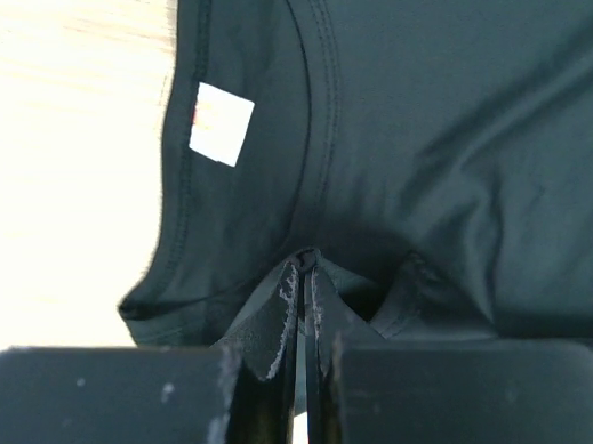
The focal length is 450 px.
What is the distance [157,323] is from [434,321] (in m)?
0.145

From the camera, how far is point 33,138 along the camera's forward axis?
0.657ft

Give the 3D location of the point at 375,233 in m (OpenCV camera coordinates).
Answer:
(0.041, 0.006, 0.233)

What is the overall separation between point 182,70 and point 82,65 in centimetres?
4.1

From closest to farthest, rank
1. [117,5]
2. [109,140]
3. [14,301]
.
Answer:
1. [117,5]
2. [109,140]
3. [14,301]

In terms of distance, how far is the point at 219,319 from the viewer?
0.786ft

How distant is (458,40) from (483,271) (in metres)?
0.125

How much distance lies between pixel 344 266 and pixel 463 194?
73 millimetres

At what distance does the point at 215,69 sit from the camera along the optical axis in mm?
195

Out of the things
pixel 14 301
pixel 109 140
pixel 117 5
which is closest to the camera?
pixel 117 5

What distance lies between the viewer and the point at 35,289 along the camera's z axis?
229 millimetres

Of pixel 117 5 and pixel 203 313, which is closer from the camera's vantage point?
pixel 117 5

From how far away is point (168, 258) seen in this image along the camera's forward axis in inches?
8.92

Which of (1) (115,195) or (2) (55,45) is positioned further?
(1) (115,195)

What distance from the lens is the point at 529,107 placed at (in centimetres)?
21.8

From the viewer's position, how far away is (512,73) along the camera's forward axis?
21.0cm

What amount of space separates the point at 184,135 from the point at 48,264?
9.5 cm

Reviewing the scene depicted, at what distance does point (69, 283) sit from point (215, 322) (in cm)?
7.6

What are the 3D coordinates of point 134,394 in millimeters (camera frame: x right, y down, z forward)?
(-11, 12, 32)

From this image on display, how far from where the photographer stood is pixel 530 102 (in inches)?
8.53

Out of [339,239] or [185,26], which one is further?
[339,239]

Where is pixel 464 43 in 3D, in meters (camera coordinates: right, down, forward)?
(0.078, -0.083, 0.203)

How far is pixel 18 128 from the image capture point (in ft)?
0.650
